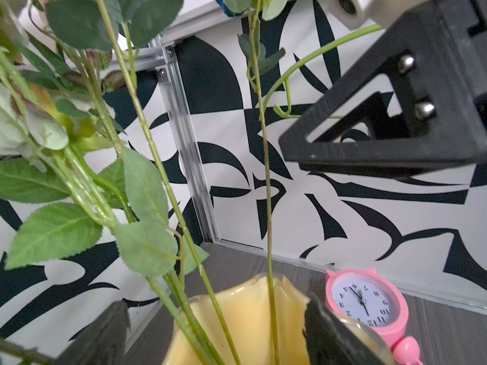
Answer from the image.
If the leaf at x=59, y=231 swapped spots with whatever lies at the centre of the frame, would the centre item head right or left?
left
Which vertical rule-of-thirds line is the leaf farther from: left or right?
right
